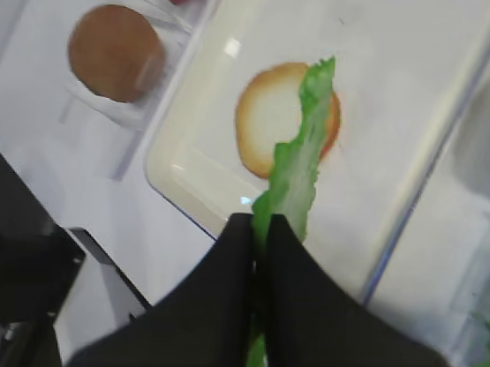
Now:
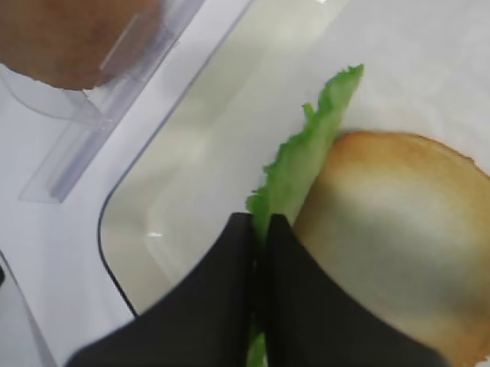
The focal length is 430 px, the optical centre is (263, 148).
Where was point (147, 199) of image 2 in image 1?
[169, 150]
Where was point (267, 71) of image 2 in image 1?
[221, 63]
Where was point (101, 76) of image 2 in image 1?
[136, 93]
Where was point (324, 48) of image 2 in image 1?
[245, 43]
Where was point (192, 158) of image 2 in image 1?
[190, 120]
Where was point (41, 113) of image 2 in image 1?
[102, 137]
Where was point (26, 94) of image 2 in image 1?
[92, 132]
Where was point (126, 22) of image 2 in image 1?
[146, 61]
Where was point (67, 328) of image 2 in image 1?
[131, 248]
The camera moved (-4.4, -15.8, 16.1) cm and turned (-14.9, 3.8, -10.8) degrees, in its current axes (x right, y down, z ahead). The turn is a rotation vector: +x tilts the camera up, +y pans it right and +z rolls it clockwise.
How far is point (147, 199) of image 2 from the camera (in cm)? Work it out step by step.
Match in image 1: (169, 150)
Lens distortion: small
Corrected for the turn = (169, 150) rotated by (14.9, -3.8, 10.8) degrees = (147, 14)
Disparity in y = 14 − 199 = -185 px
Pixels from centre = 14 − 148 = -134 px
Depth = (focal length × move down − pixels from centre × move ahead) ÷ disparity = (430 × (-15.8) − (-134) × 16.1) ÷ (-185) = (-6794 − (-2157.4)) ÷ (-185) = -4636.6 ÷ (-185) = 25.1 cm
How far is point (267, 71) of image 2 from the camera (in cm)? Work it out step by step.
Match in image 1: (221, 63)
Lens distortion: small
Corrected for the turn = (221, 63) rotated by (14.9, -3.8, 10.8) degrees = (216, -73)
Disparity in y = -73 − 71 = -144 px
Pixels from centre = -73 − 148 = -221 px
Depth = (focal length × move down − pixels from centre × move ahead) ÷ disparity = (430 × (-15.8) − (-221) × 16.1) ÷ (-144) = (-6794 − (-3558.1)) ÷ (-144) = -3235.9 ÷ (-144) = 22.5 cm
